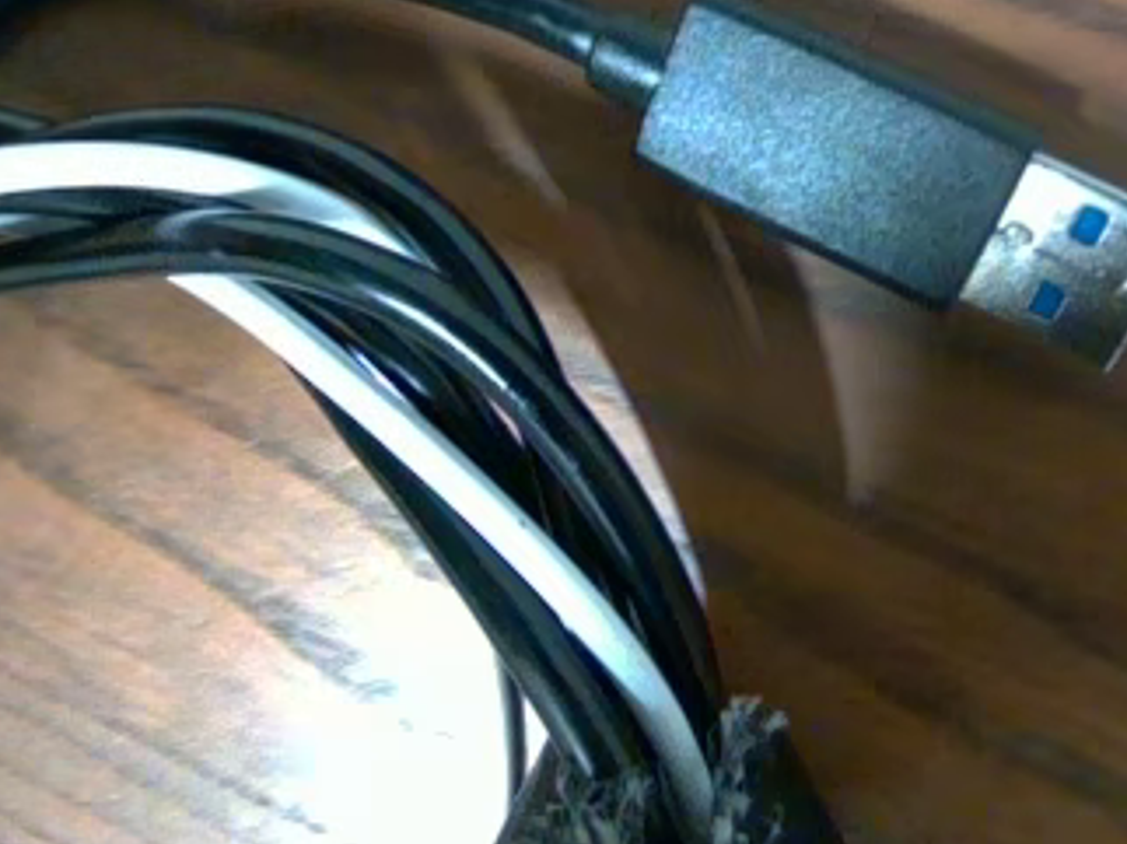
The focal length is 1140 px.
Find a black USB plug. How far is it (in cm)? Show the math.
Location: (887, 173)
Edges: (841, 260), (922, 85)
Size in the image = √((922 − 841)² + (260 − 85)²) = 193 px
Physical size ≈ 1.4 cm
Depth = focal length × physical size ÷ size in the image = 1140 × 1.4 ÷ 193 = 8.3 cm
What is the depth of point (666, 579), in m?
0.085
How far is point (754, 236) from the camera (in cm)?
9.4
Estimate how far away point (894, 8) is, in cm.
9.0
